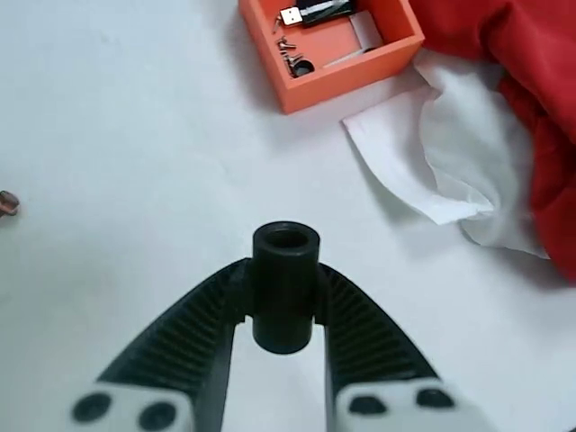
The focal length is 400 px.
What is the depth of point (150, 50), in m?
0.308
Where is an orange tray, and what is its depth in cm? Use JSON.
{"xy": [360, 67], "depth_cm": 27.3}
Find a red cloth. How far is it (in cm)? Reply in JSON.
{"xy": [513, 90], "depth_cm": 25.0}
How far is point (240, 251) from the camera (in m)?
0.297
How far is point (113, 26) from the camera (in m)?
0.308
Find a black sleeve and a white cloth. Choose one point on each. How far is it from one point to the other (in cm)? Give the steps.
Black sleeve: at (285, 315), depth ≈ 13.2 cm
White cloth: at (441, 162), depth ≈ 28.4 cm
Offset across the image ≈ 12.6 cm
Depth offset = 28.4 − 13.2 = 15.2 cm
Total distance = √(offset across the image² + depth offset²) = √(12.6² + 15.2²) = 19.7 cm
